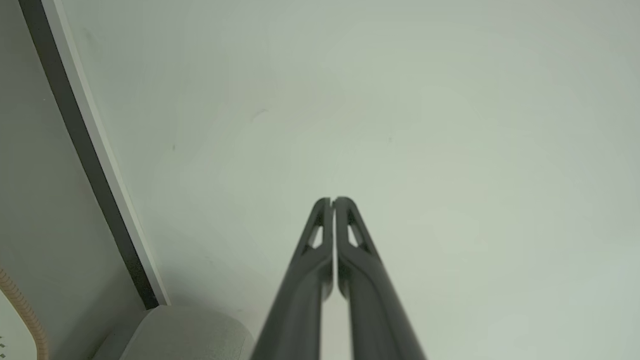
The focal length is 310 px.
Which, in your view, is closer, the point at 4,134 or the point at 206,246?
the point at 4,134

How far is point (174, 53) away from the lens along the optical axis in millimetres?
516

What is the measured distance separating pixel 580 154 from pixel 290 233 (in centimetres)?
60.8

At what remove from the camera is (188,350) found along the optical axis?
59.7 cm

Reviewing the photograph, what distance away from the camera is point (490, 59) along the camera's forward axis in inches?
19.69

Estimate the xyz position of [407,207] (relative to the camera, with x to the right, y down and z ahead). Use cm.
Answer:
(18.7, 5.9, 65.4)

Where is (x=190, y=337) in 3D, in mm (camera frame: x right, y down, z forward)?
(-264, 322, 624)

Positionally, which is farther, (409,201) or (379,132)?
(409,201)

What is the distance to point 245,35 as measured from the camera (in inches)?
19.64

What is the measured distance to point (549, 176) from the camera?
0.60 meters

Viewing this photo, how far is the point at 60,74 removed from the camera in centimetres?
53.1

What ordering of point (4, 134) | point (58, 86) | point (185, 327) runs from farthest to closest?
point (185, 327) > point (58, 86) > point (4, 134)

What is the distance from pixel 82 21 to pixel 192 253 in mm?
508

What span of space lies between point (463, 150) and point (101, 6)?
0.67m

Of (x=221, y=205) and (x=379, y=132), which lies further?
(x=221, y=205)

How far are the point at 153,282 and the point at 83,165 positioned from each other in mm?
339

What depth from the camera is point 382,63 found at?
0.51 meters

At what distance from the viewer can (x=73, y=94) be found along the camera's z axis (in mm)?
549

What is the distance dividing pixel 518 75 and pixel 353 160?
0.32m

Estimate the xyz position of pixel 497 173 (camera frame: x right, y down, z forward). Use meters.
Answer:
(0.352, -0.012, 0.603)

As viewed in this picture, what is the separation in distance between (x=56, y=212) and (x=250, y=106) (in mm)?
410

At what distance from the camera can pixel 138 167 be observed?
629 mm

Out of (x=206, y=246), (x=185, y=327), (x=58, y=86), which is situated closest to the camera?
(x=58, y=86)
